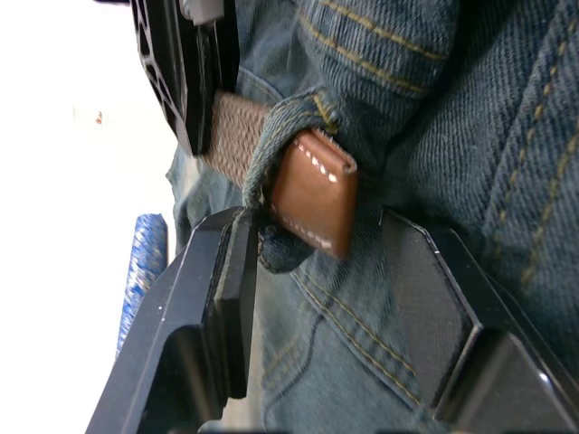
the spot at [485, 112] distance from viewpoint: 7.3 cm
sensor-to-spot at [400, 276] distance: 8.1 cm
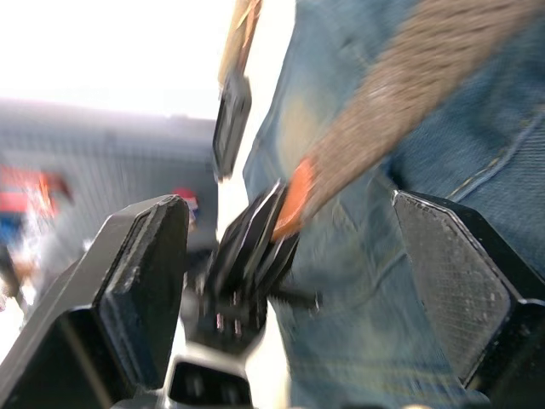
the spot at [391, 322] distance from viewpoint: 18.5 cm
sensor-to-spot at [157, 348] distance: 6.7 cm
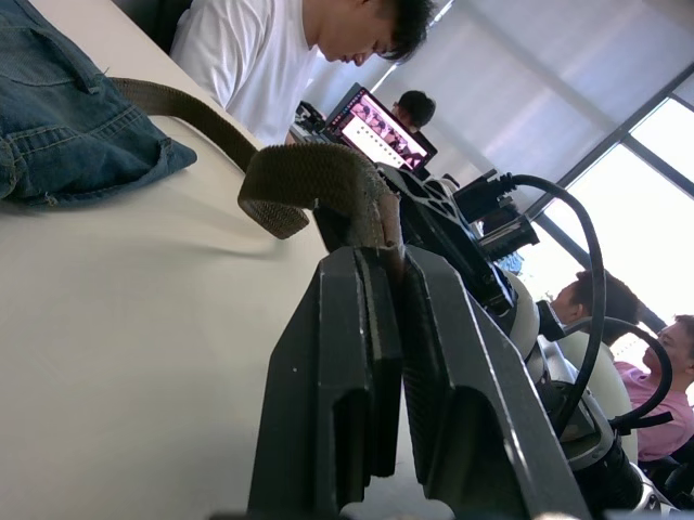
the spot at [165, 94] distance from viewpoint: 40.4 cm
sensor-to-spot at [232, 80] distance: 79.3 cm
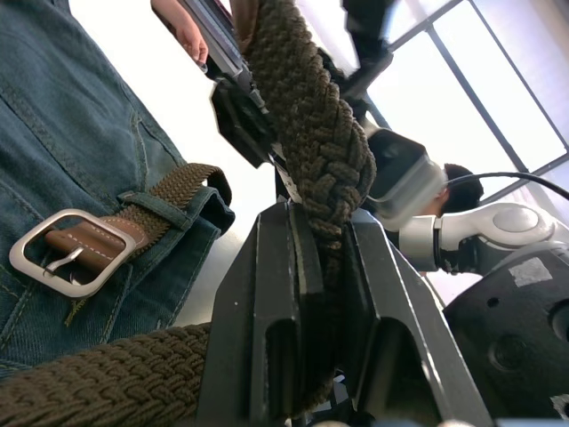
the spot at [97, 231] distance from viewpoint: 18.3 cm
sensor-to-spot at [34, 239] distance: 15.8 cm
